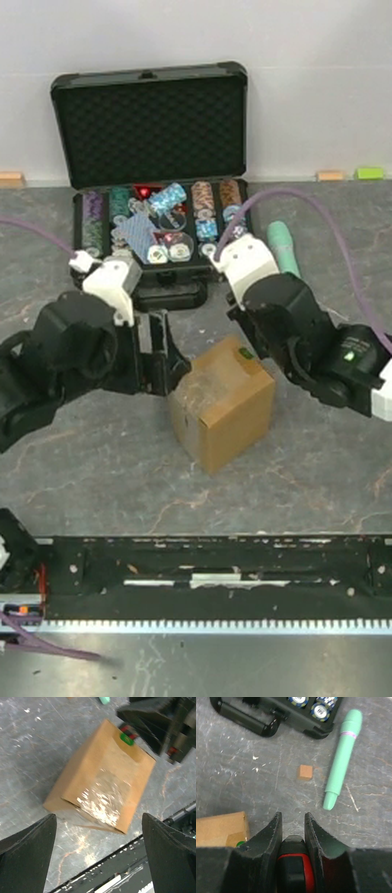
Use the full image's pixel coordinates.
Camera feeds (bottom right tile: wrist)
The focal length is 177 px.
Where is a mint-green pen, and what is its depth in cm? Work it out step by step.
Location: (340, 758)
Opposite edges: (324, 809), (356, 709)
Apparent size = sqrt((356 - 324)^2 + (809 - 709)^2) = 105 px
Real size ≈ 23.5 cm
Depth = focal length * real size / apparent size = 177 * 23.5 / 105 = 39.6 cm
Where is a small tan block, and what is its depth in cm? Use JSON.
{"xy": [305, 772], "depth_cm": 35.6}
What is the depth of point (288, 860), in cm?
9.0
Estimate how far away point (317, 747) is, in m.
0.399
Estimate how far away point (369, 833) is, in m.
0.403
